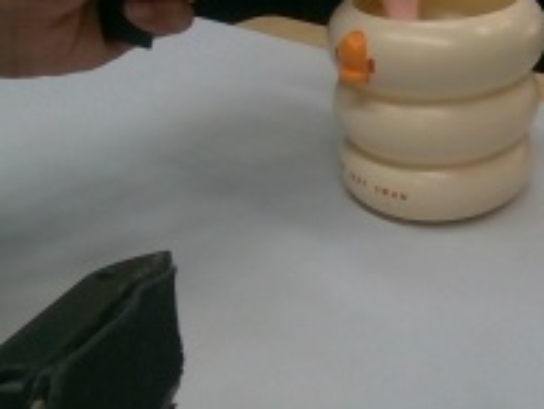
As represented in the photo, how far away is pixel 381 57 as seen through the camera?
259 mm

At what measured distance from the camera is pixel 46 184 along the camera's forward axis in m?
0.395

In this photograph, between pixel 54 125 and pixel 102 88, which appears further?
pixel 102 88

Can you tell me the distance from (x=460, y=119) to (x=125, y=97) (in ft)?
1.024

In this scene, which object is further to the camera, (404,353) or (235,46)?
(235,46)

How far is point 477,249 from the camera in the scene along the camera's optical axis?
0.908 feet

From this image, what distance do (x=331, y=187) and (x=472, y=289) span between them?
0.115 metres

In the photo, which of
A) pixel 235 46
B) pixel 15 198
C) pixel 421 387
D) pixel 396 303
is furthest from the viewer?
pixel 235 46

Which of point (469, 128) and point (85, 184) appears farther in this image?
point (85, 184)

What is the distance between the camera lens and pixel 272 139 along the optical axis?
40.7 centimetres

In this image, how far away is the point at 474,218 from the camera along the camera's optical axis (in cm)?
29.9

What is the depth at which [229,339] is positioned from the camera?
0.253 m

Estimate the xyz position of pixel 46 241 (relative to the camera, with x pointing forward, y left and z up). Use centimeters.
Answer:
(34.0, 11.5, -2.0)

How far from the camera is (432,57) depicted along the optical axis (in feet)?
0.830

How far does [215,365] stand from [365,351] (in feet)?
0.192

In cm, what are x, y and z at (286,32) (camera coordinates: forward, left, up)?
(64.5, -1.7, 17.4)

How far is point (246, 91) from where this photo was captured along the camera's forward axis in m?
0.487

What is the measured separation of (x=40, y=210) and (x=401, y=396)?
24.4 cm

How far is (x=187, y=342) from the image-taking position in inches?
10.09

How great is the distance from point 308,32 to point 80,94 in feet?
0.774

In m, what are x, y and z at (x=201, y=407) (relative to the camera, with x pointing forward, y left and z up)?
(0.224, 0.025, -0.074)

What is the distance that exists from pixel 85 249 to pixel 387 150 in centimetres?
16.0

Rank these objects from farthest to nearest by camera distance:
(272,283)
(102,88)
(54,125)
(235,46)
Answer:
(235,46)
(102,88)
(54,125)
(272,283)
